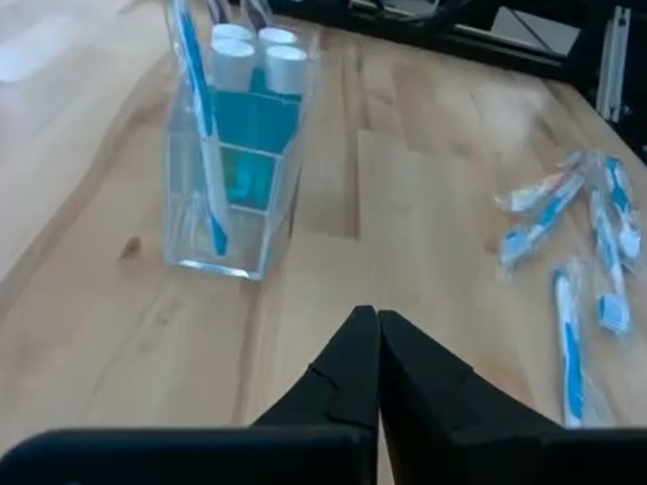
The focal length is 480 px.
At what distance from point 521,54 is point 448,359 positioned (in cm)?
69.6

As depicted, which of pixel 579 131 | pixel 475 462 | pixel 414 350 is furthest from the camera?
pixel 579 131

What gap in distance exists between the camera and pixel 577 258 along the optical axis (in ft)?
1.096

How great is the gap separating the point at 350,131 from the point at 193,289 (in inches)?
9.21

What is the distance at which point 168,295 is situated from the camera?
22.9cm

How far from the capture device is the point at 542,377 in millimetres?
240

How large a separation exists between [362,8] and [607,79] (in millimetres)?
328

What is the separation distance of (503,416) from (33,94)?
0.390 metres

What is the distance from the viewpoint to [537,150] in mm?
477

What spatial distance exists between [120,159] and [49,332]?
0.141m

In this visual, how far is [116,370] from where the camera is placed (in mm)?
192

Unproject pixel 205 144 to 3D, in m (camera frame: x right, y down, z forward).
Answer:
(-0.051, -0.042, 0.209)

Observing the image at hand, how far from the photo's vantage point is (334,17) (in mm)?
637

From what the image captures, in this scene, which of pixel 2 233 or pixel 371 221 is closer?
pixel 2 233

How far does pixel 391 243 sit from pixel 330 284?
0.197ft

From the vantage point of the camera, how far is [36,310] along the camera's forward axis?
0.675ft

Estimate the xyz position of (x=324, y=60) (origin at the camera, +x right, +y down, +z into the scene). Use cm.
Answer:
(0.1, -20.9, 55.1)

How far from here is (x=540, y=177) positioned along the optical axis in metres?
0.429

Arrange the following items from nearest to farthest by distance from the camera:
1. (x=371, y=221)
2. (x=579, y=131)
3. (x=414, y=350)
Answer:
(x=414, y=350) → (x=371, y=221) → (x=579, y=131)

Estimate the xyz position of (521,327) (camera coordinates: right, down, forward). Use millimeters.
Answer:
(111, 47, 266)

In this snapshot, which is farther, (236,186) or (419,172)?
(419,172)

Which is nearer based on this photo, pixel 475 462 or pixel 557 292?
pixel 475 462

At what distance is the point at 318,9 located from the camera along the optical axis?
24.93 inches
